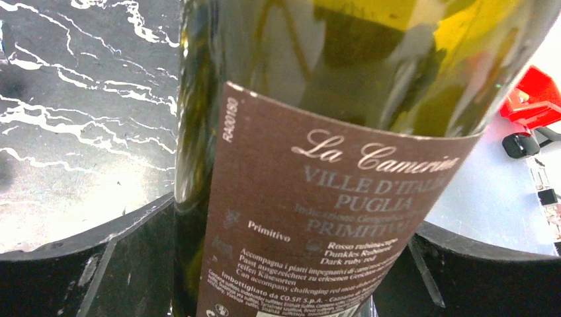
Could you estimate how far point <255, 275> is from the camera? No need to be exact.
Its depth is about 0.07 m.
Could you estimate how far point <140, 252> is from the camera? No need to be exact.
Its depth is about 0.10 m.
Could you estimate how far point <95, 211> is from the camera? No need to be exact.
Its depth is about 0.24 m.
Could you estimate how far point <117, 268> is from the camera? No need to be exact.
Its depth is about 0.09 m.
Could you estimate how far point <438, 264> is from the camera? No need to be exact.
Its depth is about 0.08 m.
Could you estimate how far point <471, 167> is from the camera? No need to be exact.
Its depth is about 0.53 m.
